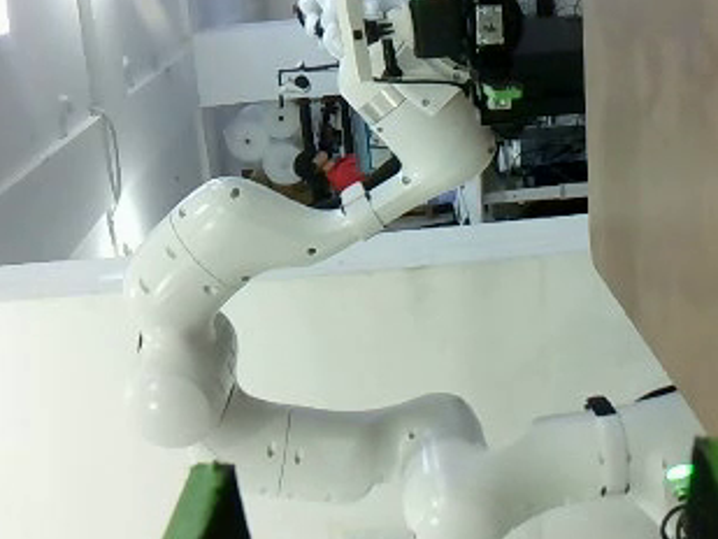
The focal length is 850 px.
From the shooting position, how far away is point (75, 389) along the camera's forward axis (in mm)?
1459

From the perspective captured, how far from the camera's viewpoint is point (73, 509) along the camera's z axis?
1.523 meters

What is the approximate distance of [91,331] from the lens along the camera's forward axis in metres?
1.429

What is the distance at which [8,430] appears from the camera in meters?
1.483

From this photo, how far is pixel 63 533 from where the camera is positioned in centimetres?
153.7

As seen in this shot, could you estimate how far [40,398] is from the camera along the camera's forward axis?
4.806ft
